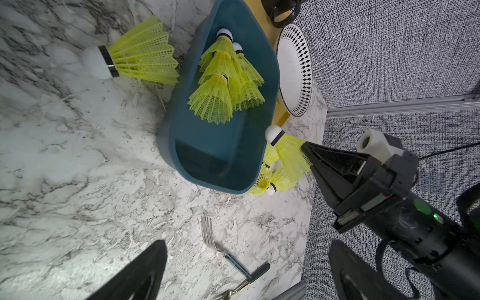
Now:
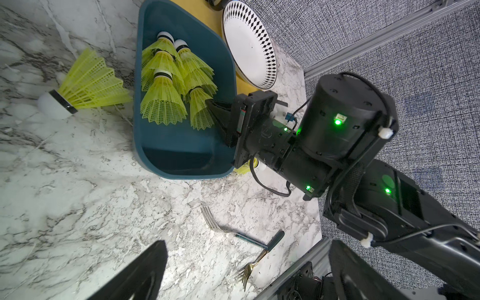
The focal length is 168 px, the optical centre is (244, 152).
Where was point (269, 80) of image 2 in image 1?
[300, 109]
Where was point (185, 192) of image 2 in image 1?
[192, 195]
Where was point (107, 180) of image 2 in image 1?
[121, 158]
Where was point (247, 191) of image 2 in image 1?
[249, 212]
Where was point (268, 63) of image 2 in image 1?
[303, 92]
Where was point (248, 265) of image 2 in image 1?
[228, 292]
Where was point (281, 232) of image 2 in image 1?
[267, 265]
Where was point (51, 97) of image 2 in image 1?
[99, 52]
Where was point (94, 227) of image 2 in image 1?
[89, 207]
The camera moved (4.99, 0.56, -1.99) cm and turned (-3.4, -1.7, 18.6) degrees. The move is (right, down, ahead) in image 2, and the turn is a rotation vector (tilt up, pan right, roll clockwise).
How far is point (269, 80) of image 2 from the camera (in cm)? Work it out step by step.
Match in image 1: (300, 109)
Lens distortion: small
Without the rotation = (300, 109) rotated by (3.4, 1.7, -18.6) degrees = (288, 81)
Disparity in x = 288 − 269 = 19 px
Pixels from centre = 288 − 244 = 44 px
Depth = (focal length × move right − pixels from centre × move ahead) / disparity = (168 × 4.99 − 44 × (-1.99)) / 19 = (838.32 − (-87.56)) / 19 = 925.88 / 19 = 48.7 cm
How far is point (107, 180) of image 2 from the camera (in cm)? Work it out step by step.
Match in image 1: (121, 158)
Lens distortion: small
Without the rotation = (121, 158) rotated by (3.4, 1.7, -18.6) degrees = (136, 185)
Disparity in x = 136 − 107 = 29 px
Pixels from centre = 136 − 244 = -108 px
Depth = (focal length × move right − pixels from centre × move ahead) / disparity = (168 × 4.99 − (-108) × (-1.99)) / 29 = (838.32 − 214.92) / 29 = 623.4 / 29 = 21.5 cm
